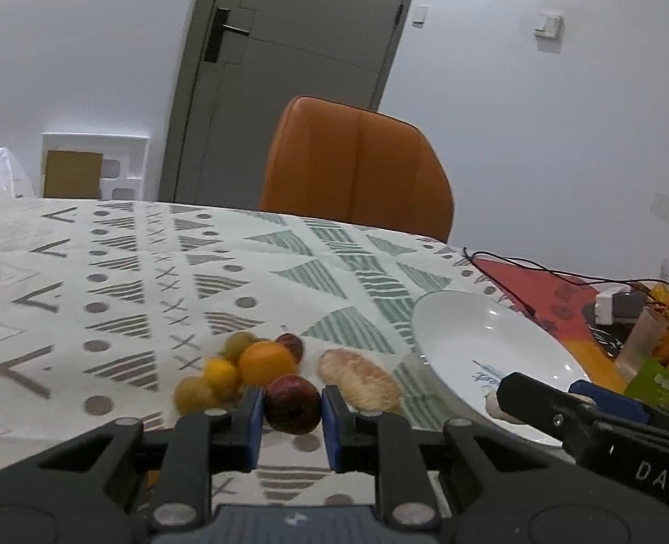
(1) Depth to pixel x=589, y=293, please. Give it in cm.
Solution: Estimated at 76.1 centimeters.
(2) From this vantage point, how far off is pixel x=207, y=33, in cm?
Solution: I'd estimate 134.9 centimeters.
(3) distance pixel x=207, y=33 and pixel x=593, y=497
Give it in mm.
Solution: Around 1708 millimeters, point to point.
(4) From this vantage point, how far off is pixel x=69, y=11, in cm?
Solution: That's 106.7 centimeters.
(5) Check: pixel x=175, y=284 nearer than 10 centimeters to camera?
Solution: Nope
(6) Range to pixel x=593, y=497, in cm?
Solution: 5.5 centimeters from the camera.
